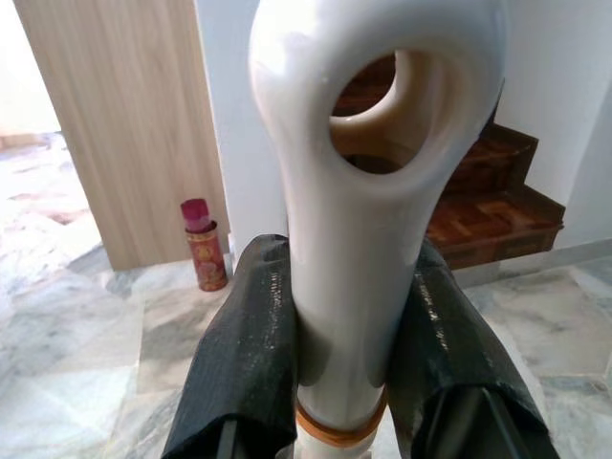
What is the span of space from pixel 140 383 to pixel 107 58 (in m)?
0.879

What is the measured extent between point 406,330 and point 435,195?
0.075 feet

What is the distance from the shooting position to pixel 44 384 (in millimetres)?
996

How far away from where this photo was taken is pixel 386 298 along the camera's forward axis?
0.205 feet

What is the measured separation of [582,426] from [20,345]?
1463 mm

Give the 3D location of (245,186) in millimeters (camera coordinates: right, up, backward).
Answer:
(-150, 95, -904)

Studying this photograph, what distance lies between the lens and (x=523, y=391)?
0.207 feet

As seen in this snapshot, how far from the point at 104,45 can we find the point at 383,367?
4.099 feet

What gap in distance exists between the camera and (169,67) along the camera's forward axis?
111.2 cm

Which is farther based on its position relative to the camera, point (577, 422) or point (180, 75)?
point (180, 75)

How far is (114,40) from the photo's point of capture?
3.456 ft

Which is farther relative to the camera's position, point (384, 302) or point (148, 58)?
point (148, 58)

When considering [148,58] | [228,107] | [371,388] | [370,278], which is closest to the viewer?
[370,278]

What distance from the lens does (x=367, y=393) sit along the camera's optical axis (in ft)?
0.268

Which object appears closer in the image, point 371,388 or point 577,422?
point 371,388

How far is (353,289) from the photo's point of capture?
61mm

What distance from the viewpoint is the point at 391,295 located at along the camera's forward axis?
0.062m

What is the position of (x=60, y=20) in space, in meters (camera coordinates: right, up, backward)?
(-0.649, 0.539, -1.010)

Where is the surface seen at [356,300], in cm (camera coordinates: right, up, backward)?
(0.7, -1.2, -6.2)

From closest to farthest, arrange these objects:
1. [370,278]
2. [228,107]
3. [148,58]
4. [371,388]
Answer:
[370,278]
[371,388]
[228,107]
[148,58]

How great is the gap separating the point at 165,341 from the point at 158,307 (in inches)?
6.55

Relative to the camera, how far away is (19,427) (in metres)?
0.903

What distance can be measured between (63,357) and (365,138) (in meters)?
1.277
